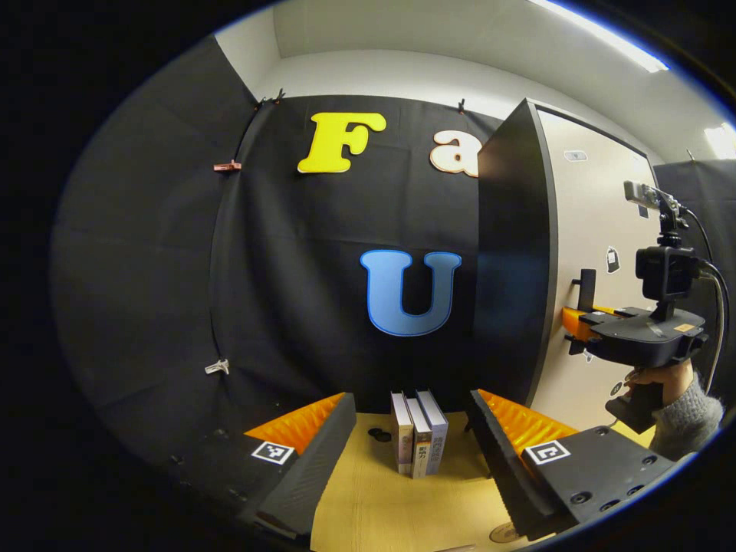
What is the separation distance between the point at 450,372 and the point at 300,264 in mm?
665

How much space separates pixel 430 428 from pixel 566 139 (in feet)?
2.274

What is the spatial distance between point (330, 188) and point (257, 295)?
1.486ft

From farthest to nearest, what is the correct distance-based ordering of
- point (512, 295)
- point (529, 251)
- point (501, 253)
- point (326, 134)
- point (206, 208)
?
point (326, 134), point (206, 208), point (501, 253), point (512, 295), point (529, 251)

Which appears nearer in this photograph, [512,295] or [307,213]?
[512,295]

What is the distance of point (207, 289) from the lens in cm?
69.3

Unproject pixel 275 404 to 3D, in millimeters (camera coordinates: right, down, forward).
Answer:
(-378, 545, 775)

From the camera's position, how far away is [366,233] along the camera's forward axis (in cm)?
76.5

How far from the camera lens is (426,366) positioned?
0.784 metres

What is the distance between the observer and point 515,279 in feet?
1.300

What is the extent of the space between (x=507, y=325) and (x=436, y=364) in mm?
446

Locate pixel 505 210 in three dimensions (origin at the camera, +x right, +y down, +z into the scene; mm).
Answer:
(287, -162, 444)

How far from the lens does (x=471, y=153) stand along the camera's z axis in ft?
2.592

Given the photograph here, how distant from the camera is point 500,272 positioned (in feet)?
1.551

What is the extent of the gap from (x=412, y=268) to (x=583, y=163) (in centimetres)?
59.8

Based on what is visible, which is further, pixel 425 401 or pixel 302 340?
pixel 302 340

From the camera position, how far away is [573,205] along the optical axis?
267 mm

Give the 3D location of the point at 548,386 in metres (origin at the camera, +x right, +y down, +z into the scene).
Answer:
(0.292, 0.215, 0.287)

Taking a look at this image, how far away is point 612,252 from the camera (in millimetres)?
256

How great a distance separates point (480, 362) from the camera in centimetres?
54.0

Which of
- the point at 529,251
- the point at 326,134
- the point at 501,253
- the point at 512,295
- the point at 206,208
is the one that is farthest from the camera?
the point at 326,134

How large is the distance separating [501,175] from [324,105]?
30.33 inches

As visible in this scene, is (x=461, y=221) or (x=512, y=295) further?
(x=461, y=221)
